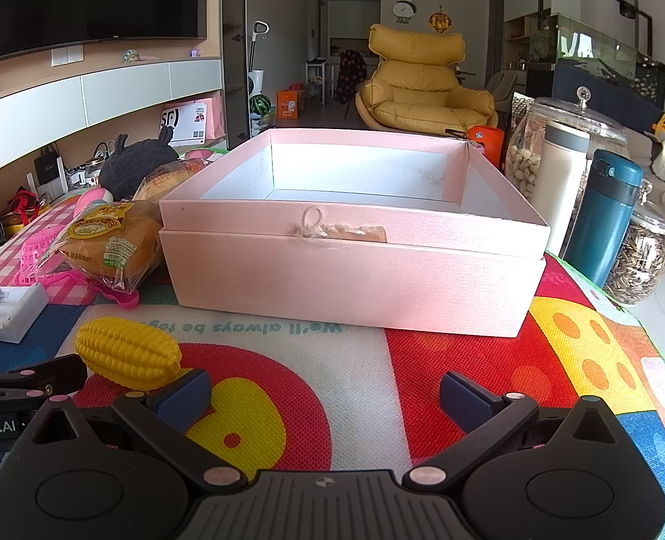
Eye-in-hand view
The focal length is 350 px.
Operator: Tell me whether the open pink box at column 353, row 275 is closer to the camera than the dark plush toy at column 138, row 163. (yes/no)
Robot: Yes
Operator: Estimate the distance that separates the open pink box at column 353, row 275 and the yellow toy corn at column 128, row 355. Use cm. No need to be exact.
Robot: 11cm
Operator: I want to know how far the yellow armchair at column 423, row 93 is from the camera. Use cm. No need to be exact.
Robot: 192cm
